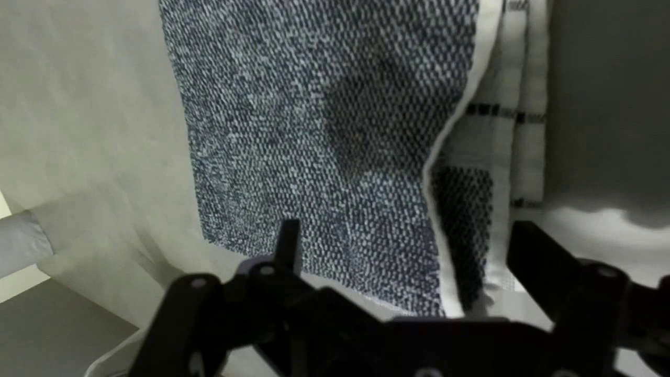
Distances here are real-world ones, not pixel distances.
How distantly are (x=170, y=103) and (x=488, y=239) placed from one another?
25.6 centimetres

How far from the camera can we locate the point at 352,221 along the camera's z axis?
210 millimetres

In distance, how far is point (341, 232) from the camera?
0.216m

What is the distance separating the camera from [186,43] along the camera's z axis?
234mm

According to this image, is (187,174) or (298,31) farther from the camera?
(187,174)

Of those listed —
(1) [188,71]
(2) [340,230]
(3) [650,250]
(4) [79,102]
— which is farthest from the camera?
(4) [79,102]

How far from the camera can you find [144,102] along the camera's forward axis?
1.069 feet

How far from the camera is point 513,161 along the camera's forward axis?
0.530ft

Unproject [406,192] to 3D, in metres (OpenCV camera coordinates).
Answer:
(0.034, 0.001, 0.184)

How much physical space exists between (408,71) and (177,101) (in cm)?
20.5

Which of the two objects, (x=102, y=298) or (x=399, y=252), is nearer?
(x=399, y=252)

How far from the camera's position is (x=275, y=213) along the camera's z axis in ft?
0.790

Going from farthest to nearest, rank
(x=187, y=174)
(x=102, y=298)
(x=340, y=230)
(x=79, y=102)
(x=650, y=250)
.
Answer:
(x=102, y=298), (x=79, y=102), (x=187, y=174), (x=340, y=230), (x=650, y=250)

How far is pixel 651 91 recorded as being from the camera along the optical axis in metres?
0.142

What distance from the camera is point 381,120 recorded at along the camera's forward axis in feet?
0.589

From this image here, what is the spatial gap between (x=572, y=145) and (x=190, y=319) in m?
0.160

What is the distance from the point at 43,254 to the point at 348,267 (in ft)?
2.108

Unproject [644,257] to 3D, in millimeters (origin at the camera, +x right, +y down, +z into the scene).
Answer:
(131, 29, 163)

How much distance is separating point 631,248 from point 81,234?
60.9 cm

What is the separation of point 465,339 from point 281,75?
0.161 meters

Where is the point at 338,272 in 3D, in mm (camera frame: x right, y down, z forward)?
(2, 48, 226)

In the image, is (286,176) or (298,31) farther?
(286,176)

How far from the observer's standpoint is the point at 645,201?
0.156 metres
